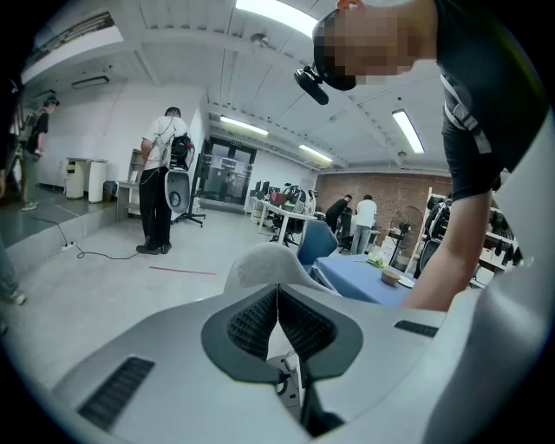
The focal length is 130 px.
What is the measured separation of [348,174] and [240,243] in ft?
15.27

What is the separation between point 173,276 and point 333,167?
590.5 cm

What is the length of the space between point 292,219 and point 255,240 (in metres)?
0.89

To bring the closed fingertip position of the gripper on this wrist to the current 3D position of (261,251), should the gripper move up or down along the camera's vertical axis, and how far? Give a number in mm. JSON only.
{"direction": "down", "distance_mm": 37}

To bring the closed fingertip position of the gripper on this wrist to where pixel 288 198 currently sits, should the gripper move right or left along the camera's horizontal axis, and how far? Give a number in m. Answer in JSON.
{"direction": "right", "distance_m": 0.190}

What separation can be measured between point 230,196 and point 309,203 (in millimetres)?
3860

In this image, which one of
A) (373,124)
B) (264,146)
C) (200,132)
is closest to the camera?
(373,124)

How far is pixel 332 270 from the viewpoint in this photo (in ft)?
2.02

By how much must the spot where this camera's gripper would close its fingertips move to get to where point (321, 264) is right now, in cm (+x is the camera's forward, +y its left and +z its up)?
(56.1, -23.4, -20.0)

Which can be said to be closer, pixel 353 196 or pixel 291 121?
pixel 291 121

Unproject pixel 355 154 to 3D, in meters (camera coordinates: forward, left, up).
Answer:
(3.876, -2.706, 2.211)

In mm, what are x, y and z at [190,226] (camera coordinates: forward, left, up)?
(2458, 1816, -173)

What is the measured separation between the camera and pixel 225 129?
12.751ft

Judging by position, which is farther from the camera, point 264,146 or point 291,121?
point 264,146

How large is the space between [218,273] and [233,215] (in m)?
3.29

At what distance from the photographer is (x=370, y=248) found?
10.448 feet

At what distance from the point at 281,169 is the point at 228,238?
384.6cm

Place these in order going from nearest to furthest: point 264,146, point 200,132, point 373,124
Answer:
1. point 373,124
2. point 200,132
3. point 264,146

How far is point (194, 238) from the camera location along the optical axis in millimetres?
2021

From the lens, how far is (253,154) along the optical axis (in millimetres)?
4969

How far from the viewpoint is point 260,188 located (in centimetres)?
469.1

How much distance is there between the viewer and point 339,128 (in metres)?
2.78

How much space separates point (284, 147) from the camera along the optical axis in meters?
4.44

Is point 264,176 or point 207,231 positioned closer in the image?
point 207,231

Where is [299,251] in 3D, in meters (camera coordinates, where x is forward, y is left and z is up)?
(1.042, -0.186, -0.274)

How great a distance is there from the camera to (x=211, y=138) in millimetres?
4339

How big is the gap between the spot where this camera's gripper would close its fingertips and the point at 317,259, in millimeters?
669
